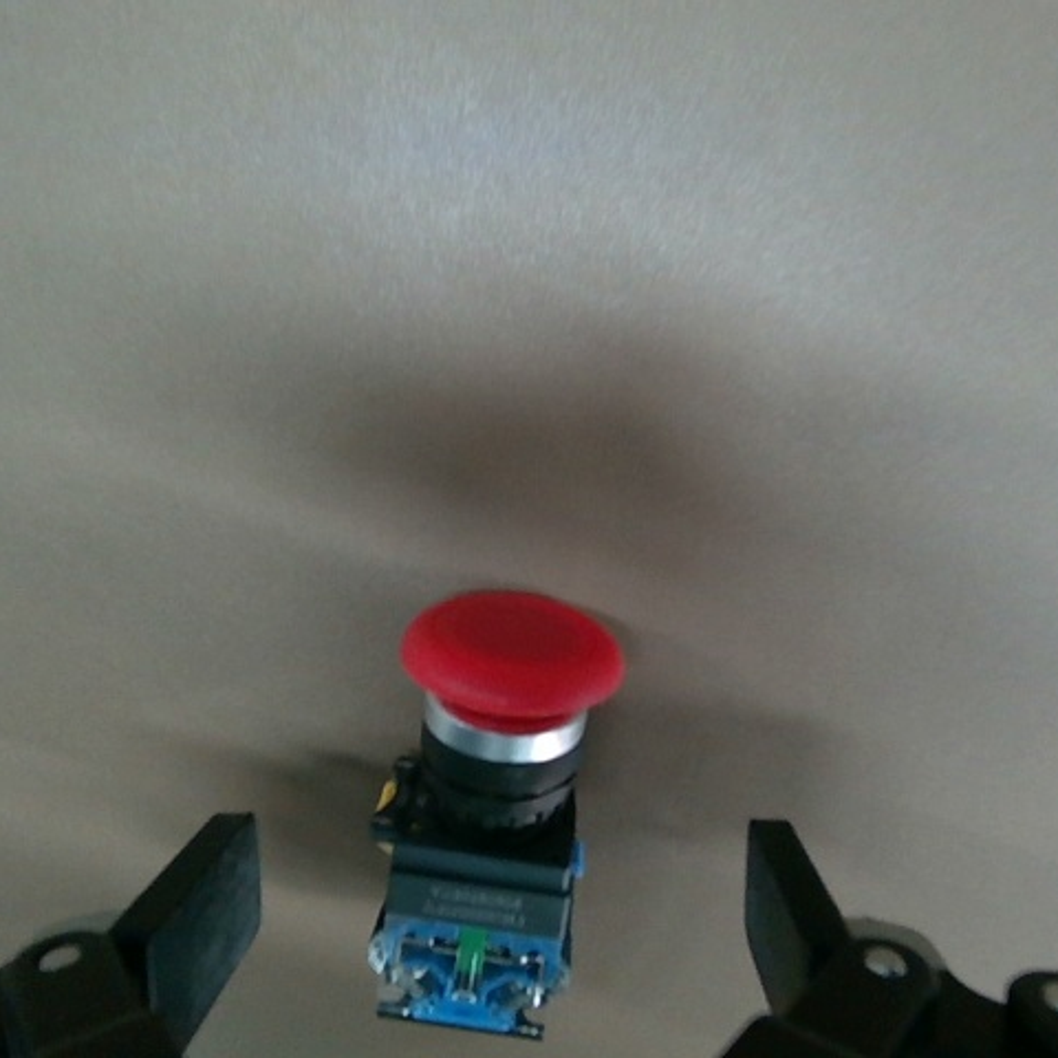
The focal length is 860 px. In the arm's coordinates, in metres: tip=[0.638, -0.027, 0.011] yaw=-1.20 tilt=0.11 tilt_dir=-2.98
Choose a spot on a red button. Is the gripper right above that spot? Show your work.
Red button: pixel (510, 662)
Spot straight below the gripper: (511, 842)
Error right in the image ≈ 0.002 m
Error up in the image ≈ 0.041 m
Image right, in the arm's axes = (cos(yaw), sin(yaw)) = (cos(-1.20), sin(-1.20)) = (0.362, -0.932)
Image up, in the arm's axes = (-sin(yaw), cos(yaw)) = (0.932, 0.362)
Move = error right * image right + error up * image up = 0.002 * (0.362, -0.932) + 0.041 * (0.932, 0.362) = (0.039, 0.013) m
Target = tip + move = (0.638, -0.027) + (0.039, 0.013) = (0.677, -0.014) m
Length of the move = sqrt(0.039^2 + 0.013^2) = 0.041 m
Lined up (within 0.02 m)? 0.041 >= 0.02, so no
